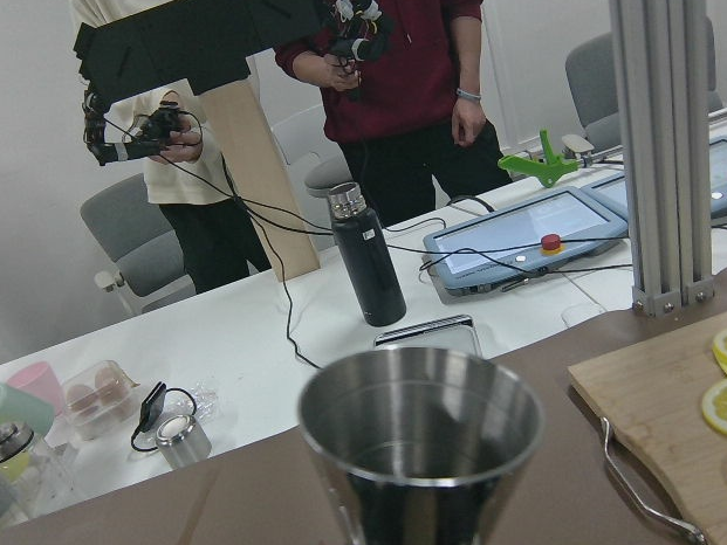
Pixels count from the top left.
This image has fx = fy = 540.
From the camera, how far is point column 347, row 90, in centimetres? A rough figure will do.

137 cm

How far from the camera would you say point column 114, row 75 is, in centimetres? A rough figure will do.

94 cm

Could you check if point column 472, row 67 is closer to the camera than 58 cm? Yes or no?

No

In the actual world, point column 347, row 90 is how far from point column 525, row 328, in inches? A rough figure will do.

34 in

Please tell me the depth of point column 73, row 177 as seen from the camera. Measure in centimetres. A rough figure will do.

221 cm

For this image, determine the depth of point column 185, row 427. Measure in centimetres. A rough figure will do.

70 cm

